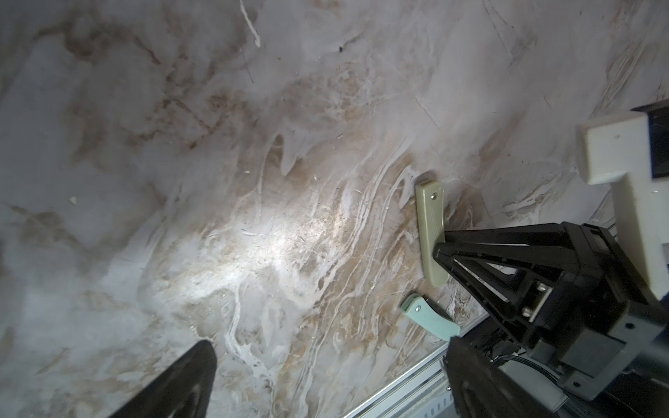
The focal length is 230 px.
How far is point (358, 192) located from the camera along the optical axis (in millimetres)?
162

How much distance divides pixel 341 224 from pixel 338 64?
0.092m

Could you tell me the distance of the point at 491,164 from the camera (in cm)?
20.4

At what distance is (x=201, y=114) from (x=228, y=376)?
0.163 metres

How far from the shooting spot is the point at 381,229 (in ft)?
0.590

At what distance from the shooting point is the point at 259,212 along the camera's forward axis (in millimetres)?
139

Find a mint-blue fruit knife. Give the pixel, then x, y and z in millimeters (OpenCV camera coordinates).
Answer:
(429, 316), at (95, 90, 226)

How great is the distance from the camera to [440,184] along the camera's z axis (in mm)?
183

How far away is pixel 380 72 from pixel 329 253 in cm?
11.4

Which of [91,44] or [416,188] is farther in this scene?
[416,188]

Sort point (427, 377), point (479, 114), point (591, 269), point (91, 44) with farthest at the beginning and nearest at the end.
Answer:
1. point (427, 377)
2. point (479, 114)
3. point (591, 269)
4. point (91, 44)

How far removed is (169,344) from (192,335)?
0.013 metres

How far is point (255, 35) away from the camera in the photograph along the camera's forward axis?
112mm

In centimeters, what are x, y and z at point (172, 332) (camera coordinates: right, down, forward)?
(-9.5, 6.5, 14.2)

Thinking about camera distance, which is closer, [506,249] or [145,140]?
[145,140]

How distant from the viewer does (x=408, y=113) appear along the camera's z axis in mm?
157

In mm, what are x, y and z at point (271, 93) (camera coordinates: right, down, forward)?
(-31, -60, 122)

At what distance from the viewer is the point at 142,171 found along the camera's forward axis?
11.2 cm
